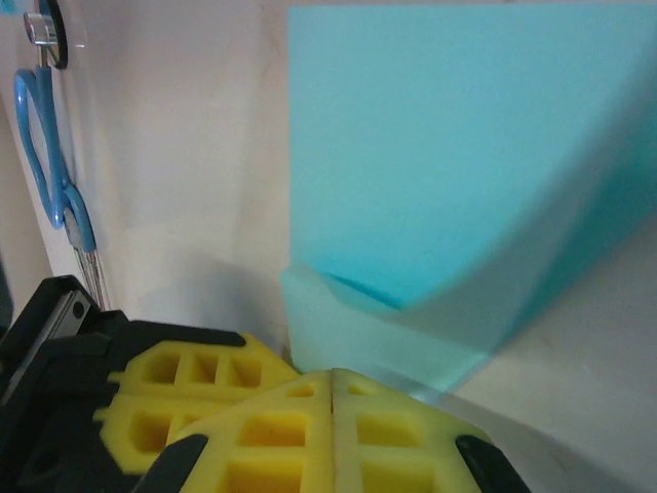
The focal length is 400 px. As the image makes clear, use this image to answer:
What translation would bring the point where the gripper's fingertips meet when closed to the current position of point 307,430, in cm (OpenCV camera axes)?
(-0.4, -0.3, -2.8)

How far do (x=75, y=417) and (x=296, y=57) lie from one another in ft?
0.358

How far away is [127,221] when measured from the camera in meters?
0.244

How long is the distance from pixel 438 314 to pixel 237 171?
0.271ft

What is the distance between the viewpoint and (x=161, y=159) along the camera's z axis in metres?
0.181

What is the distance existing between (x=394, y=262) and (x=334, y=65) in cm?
4.8

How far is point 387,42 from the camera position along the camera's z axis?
0.266 ft

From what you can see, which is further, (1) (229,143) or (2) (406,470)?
(1) (229,143)

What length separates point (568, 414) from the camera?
7.3 cm

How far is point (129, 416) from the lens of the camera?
0.338ft

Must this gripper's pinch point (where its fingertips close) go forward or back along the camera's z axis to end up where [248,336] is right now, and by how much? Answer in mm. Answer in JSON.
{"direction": "forward", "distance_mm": 38}

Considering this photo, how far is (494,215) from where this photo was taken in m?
0.074

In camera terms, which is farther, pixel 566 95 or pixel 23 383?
pixel 23 383

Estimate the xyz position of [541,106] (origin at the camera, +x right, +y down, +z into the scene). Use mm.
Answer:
(34, -22, 64)

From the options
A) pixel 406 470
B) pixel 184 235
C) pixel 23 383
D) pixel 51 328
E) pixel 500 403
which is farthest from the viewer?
pixel 184 235

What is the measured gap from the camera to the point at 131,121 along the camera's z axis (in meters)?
0.198

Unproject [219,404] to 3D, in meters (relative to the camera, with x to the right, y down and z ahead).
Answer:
(-0.030, 0.043, 0.111)

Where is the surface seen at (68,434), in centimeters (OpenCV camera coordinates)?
(-6.5, 4.8, 10.1)

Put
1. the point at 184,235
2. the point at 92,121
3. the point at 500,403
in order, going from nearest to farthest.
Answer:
the point at 500,403 < the point at 184,235 < the point at 92,121

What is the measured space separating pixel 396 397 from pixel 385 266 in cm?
3.2

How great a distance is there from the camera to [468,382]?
87mm

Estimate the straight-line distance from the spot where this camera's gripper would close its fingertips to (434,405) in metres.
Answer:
0.025

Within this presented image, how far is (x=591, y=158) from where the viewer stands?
6.0 cm

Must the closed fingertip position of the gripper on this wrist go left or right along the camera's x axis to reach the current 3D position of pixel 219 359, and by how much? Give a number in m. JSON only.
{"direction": "left", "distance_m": 0.034}

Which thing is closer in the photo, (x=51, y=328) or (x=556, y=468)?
(x=556, y=468)
